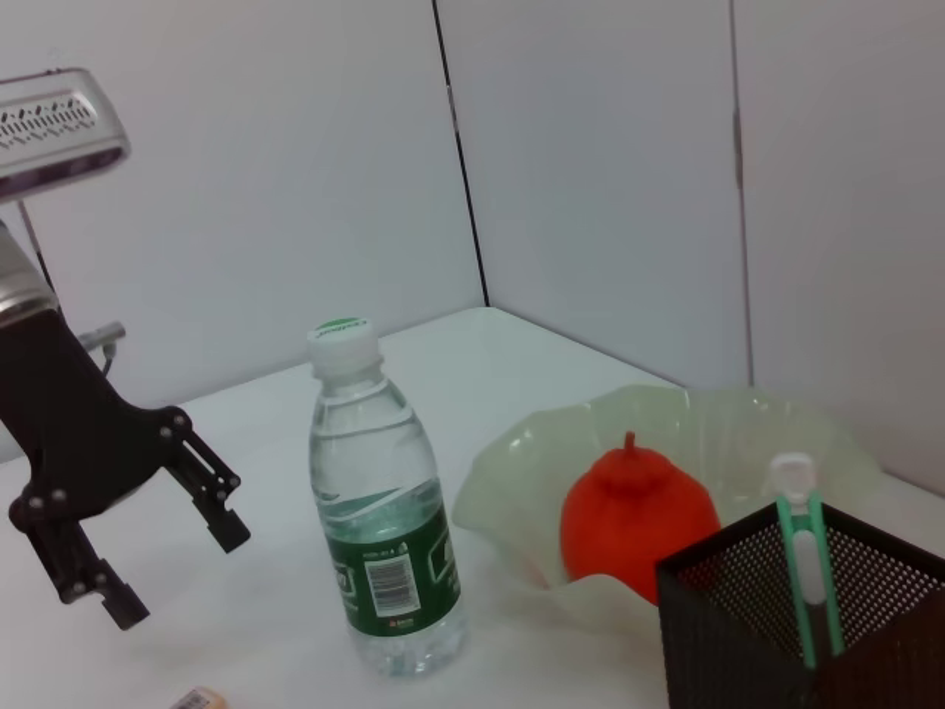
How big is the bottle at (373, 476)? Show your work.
Real span: about 18.0 cm
Edges: (341, 319), (414, 673)
Apparent span = sqrt((414 - 341)^2 + (673 - 319)^2) = 361 px
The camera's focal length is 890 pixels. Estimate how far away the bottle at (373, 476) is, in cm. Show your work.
Depth = focal length * real span / apparent span = 890 * 18.0 / 361 = 44.4 cm
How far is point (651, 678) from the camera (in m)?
0.420
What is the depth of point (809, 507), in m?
0.325
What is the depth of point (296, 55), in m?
0.819
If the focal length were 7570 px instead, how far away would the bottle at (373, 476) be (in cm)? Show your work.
Depth = focal length * real span / apparent span = 7570 * 18.0 / 361 = 377.5 cm
